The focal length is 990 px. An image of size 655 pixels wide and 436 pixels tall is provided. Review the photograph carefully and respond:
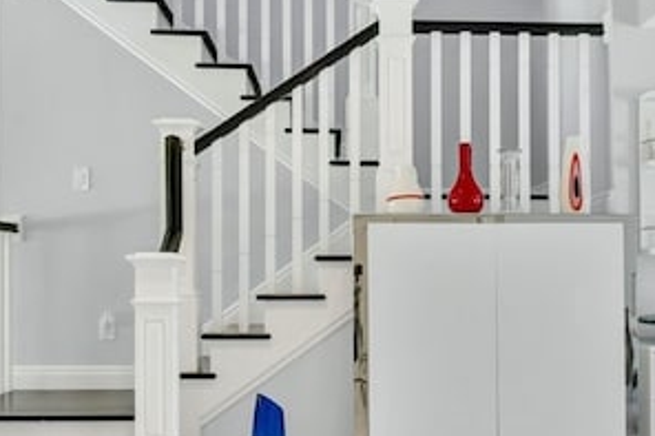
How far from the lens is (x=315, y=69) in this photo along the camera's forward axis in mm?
4713

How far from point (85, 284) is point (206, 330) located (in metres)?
1.28

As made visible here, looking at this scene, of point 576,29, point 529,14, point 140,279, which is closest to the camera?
point 140,279

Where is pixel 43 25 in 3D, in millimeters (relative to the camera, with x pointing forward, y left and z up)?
(5682, 1572, 1061)

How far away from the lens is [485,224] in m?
4.09

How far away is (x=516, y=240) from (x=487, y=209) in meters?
0.79

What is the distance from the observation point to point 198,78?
18.7 ft

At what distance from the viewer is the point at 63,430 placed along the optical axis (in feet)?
14.8

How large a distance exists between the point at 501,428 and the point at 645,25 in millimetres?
2016

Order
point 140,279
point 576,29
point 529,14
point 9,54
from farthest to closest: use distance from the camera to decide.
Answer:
1. point 529,14
2. point 9,54
3. point 576,29
4. point 140,279

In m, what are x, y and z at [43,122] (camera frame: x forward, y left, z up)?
(5.69, 1.59, 0.53)

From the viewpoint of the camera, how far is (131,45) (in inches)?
226

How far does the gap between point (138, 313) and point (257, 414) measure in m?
0.74

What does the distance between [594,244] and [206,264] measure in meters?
2.42

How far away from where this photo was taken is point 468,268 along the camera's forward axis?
13.4 feet

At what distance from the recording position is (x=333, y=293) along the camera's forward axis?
4.56 meters

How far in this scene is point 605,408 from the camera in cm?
401

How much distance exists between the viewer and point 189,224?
4678mm

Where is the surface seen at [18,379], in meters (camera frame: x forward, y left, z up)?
(5.65, 1.74, -0.92)

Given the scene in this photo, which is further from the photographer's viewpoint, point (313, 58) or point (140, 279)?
point (313, 58)

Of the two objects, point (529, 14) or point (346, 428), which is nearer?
point (346, 428)

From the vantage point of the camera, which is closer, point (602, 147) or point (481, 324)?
point (481, 324)

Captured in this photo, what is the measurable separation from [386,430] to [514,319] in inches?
27.6
